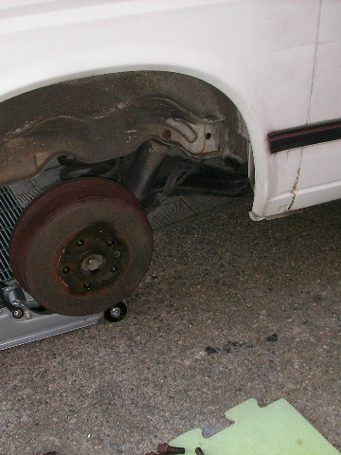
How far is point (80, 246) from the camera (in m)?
1.36
